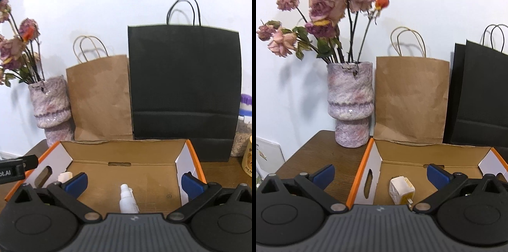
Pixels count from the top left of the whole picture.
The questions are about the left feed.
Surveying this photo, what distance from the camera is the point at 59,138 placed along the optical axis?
43.9cm

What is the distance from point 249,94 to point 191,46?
0.278 meters

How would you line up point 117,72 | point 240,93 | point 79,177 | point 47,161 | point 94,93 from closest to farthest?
point 79,177 < point 240,93 < point 47,161 < point 117,72 < point 94,93

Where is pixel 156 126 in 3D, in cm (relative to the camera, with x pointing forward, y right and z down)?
(32.7, 7.0, 0.1)

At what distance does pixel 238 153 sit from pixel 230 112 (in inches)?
5.26

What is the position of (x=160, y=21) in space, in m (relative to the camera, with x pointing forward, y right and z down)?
(0.320, 0.091, -0.300)

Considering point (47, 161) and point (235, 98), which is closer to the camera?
point (235, 98)

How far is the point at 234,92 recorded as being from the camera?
243 millimetres

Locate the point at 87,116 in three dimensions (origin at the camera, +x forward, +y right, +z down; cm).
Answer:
(42.1, -11.6, -3.0)

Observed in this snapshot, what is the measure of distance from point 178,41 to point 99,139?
12.99 inches

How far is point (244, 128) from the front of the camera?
272 millimetres

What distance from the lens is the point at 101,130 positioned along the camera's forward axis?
411 millimetres

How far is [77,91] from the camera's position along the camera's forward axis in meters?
0.414

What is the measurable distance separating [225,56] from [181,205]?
0.312 meters

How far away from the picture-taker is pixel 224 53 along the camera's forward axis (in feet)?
0.728

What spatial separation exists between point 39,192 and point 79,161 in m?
0.319

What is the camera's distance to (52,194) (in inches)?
2.77

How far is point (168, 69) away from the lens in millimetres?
276

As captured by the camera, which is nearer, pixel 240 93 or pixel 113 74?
pixel 240 93

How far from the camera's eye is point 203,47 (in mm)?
235

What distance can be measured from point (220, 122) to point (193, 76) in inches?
4.84

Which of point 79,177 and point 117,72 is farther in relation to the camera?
point 117,72

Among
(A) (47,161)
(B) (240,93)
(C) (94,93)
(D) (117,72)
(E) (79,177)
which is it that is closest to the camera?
(E) (79,177)
